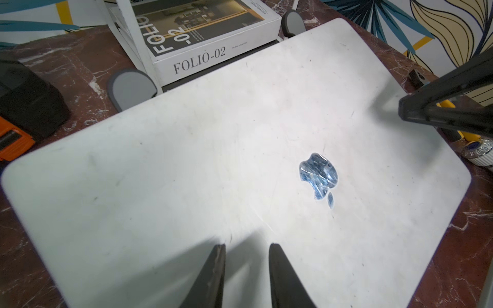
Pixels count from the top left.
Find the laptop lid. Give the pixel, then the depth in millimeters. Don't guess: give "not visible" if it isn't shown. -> column 213, row 160, 115 millimeters
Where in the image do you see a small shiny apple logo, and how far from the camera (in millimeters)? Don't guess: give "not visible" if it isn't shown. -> column 318, row 176, 136 millimeters
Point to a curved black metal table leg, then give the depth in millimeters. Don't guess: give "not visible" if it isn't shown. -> not visible
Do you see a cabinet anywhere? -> no
